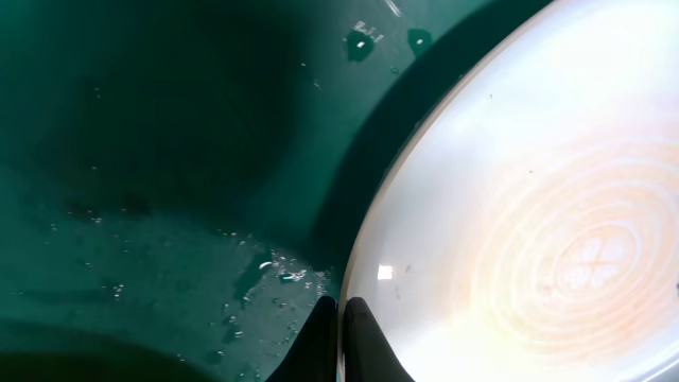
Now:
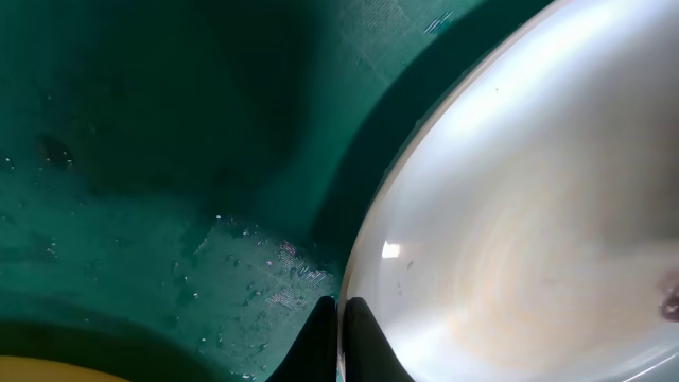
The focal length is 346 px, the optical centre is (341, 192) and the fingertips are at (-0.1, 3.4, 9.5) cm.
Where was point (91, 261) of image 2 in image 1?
[151, 303]
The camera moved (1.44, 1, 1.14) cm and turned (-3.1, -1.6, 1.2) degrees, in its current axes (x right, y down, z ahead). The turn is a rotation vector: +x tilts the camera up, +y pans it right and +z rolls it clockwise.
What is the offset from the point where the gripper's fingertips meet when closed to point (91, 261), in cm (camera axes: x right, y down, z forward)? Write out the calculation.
Same point in image 1: (151, 303)
Lens distortion: small
Without the rotation = (151, 303) rotated by (3.1, 1.6, -1.2) degrees = (168, 285)
Shift in x = 168 - 91 = 77 px
Pixels from centre = 168 - 341 = -173 px
Depth = (focal length * move right - pixels from centre * move ahead) / shift = (346 * 1.44 - (-173) * 1.14) / 77 = (498.24 - (-197.22)) / 77 = 695.46 / 77 = 9.0 cm
Right of the camera = (x - centre x) * depth / focal length = (91 - 341) * 9.0 / 346 = -6.5 cm
Down from the camera = (y - centre y) * depth / focal length = (261 - 192) * 9.0 / 346 = 1.8 cm
Offset = (right, down, depth) - fingertips = (-6.5, 1.8, 9.0) - (-0.1, 3.4, 9.5) = (-6.4, -1.6, -0.5) cm
Between the fingers? no
